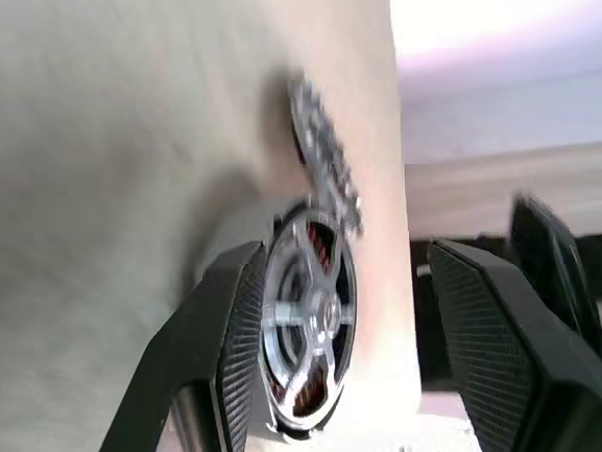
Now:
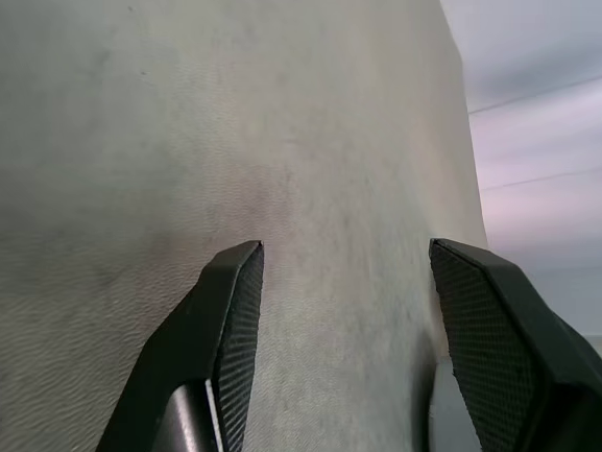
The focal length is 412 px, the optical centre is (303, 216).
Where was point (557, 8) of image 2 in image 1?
out of view
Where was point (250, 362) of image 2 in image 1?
on the gripper
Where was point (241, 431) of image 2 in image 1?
on the gripper
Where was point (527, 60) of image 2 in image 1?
out of view
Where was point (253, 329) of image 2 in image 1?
on the gripper
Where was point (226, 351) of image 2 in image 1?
on the gripper
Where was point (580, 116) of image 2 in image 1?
out of view
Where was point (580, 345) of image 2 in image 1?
on the gripper
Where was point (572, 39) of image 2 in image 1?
out of view
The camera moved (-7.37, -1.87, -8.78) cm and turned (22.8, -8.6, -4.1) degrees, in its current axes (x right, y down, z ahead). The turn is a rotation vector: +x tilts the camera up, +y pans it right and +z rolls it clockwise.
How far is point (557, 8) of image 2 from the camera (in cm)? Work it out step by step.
In image 1: out of view, so can't triangulate
Estimated depth ≈ 82.6 cm
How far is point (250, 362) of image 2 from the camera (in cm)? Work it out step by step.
In image 1: it moves with the camera, so can't triangulate
Estimated depth ≈ 8.7 cm
